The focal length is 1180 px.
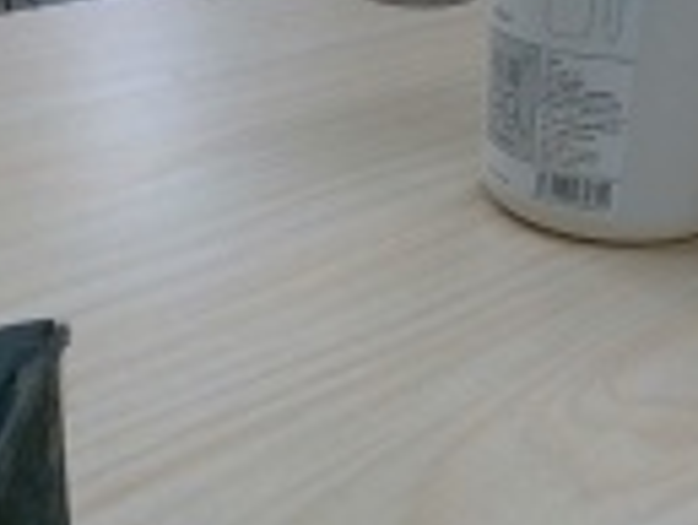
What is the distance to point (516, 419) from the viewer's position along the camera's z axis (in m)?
0.230

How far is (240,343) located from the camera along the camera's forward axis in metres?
0.253

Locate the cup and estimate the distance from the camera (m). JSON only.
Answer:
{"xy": [614, 18], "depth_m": 0.267}

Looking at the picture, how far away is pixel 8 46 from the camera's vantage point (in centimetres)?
44.2

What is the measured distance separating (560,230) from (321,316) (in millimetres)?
70

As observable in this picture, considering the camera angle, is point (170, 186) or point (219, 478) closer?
point (219, 478)

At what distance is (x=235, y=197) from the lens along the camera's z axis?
0.321m

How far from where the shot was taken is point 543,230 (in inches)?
12.04

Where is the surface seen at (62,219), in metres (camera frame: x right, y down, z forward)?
(-0.075, -0.011, 0.307)

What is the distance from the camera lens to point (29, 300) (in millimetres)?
267

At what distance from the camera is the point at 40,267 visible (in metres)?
0.282

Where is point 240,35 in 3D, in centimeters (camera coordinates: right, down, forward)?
(-4.2, -8.7, 45.5)

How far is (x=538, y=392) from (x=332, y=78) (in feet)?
0.659

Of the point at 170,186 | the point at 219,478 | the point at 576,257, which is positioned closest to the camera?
the point at 219,478

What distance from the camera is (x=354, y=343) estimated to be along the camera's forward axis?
25.4 centimetres

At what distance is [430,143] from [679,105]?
0.099 meters

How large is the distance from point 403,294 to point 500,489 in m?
0.073
